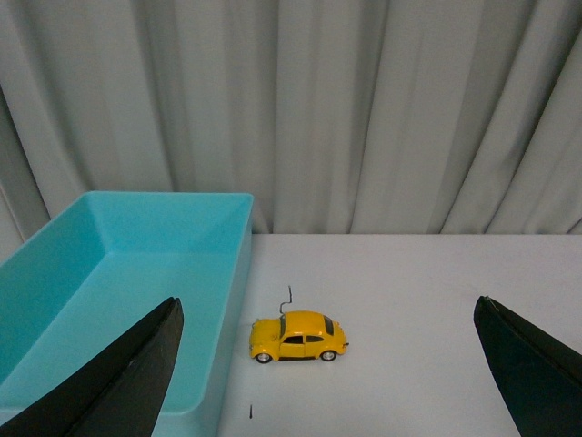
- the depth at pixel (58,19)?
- 42.1 centimeters, roughly.
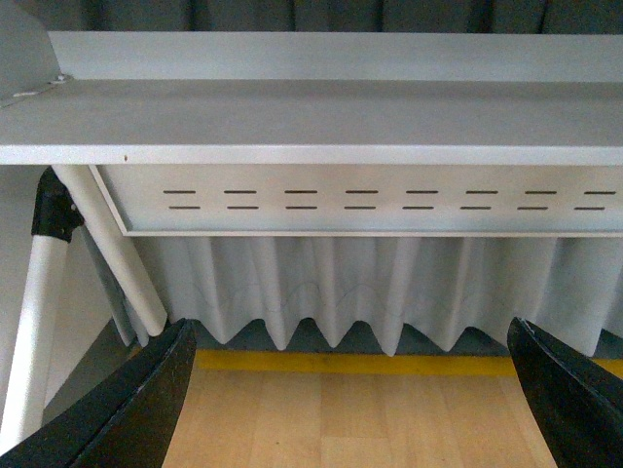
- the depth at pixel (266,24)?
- 51.0 centimeters, roughly.
